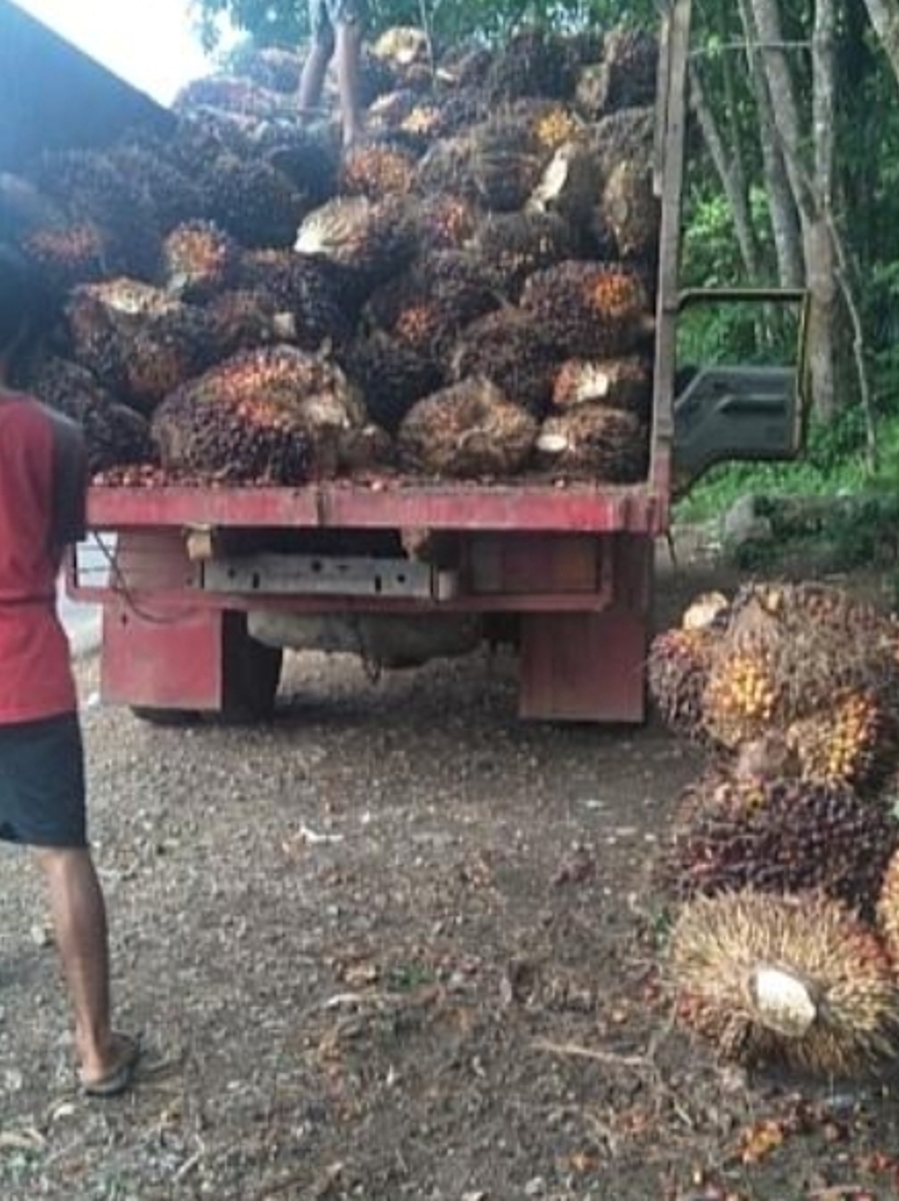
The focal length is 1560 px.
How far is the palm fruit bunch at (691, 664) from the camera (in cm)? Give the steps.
Endpoints: (711, 590), (683, 735)
Physical size ~ 33.4 cm
Size in pixels = sqrt((711 - 683)**2 + (735 - 590)**2) = 148 px
Distance from the camera = focal length * physical size / size in pixels = 1560 * 33.4 / 148 = 352.1 cm
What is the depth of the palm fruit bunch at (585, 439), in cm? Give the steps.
Endpoints: (536, 445), (647, 445)
Physical size ~ 35.8 cm
Size in pixels = 647 - 536 = 111 px
Distance from the camera = focal length * physical size / size in pixels = 1560 * 35.8 / 111 = 503.1 cm
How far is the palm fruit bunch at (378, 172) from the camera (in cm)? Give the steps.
Endpoints: (340, 169), (417, 169)
Physical size ~ 31.7 cm
Size in pixels = 417 - 340 = 77 px
Distance from the camera = focal length * physical size / size in pixels = 1560 * 31.7 / 77 = 642.2 cm
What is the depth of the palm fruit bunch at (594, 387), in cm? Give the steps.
Endpoints: (551, 384), (649, 384)
Physical size ~ 32.8 cm
Size in pixels = 649 - 551 = 98 px
Distance from the camera = focal length * physical size / size in pixels = 1560 * 32.8 / 98 = 522.1 cm
